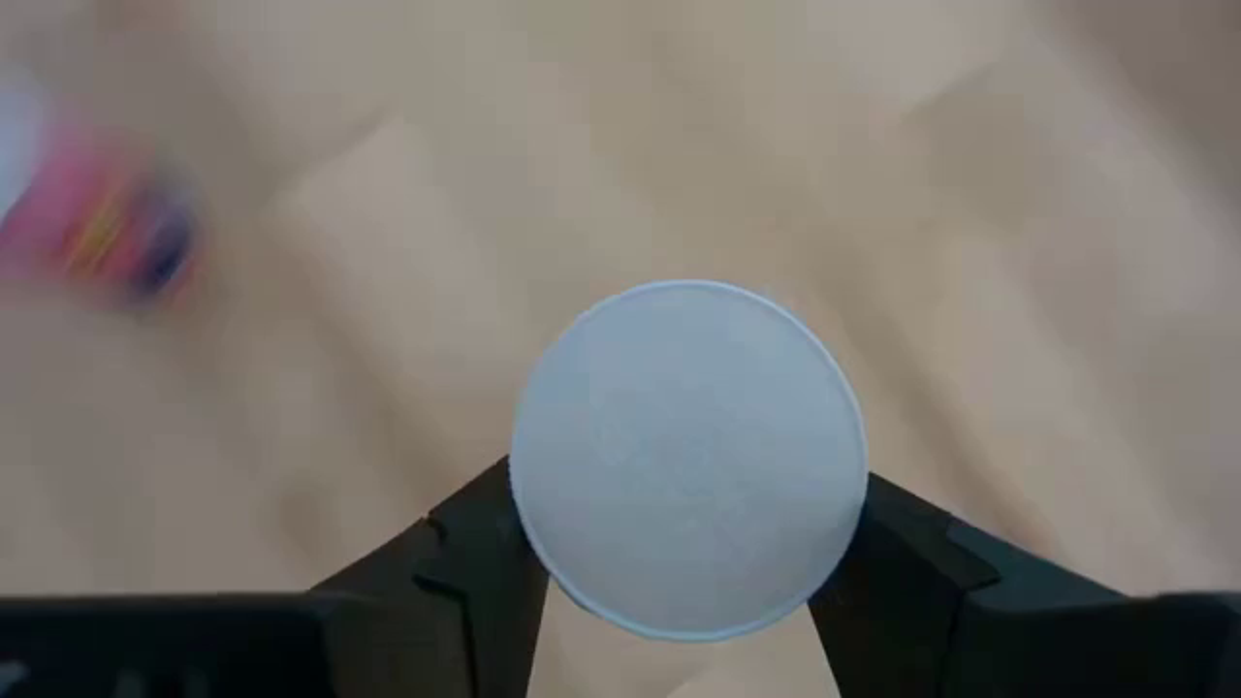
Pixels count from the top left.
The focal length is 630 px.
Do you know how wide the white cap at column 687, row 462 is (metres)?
0.044m

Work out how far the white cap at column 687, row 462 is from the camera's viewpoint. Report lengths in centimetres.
7.7cm

